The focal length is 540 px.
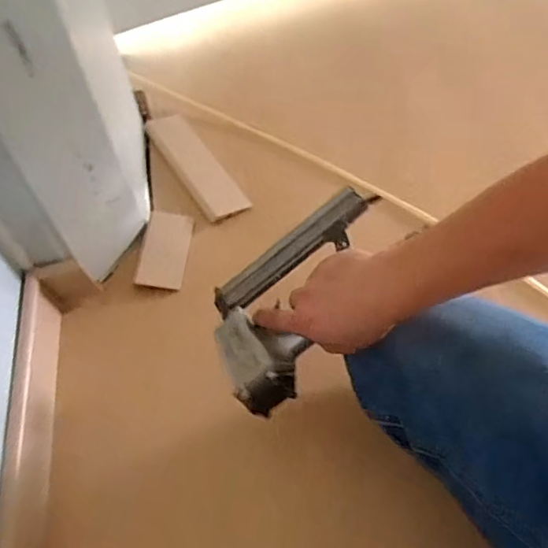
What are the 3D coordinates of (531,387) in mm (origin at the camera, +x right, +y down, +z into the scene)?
(216, 96, 457)

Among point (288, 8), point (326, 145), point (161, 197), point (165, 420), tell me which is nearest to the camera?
point (165, 420)

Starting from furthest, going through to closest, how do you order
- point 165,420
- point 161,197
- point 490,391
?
1. point 161,197
2. point 165,420
3. point 490,391

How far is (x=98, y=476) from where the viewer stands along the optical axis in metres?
0.64

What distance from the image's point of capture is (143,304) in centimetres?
75.0

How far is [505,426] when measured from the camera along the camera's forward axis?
45.5 cm

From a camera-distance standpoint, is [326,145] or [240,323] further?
[326,145]

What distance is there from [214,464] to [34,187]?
38.8 cm

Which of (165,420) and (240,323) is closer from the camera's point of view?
(240,323)

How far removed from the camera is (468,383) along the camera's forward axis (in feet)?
1.58

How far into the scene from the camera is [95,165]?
69.0cm

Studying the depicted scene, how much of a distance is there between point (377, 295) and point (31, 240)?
45.2cm

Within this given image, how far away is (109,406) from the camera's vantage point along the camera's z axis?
26.53 inches

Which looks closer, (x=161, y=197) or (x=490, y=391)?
(x=490, y=391)

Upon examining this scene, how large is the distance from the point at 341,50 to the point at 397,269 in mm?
930

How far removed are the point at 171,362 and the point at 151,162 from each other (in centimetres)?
38.6

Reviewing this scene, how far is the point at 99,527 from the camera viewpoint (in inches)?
23.92

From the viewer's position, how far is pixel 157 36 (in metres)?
1.14

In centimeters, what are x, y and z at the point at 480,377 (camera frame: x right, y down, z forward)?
(18.2, 9.1, 47.7)

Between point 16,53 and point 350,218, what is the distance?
1.260 feet

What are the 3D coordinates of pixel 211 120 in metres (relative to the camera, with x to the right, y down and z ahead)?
(-0.112, -0.274, 0.971)

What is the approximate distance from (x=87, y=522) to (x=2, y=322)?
10.34 inches

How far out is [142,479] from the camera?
639 millimetres
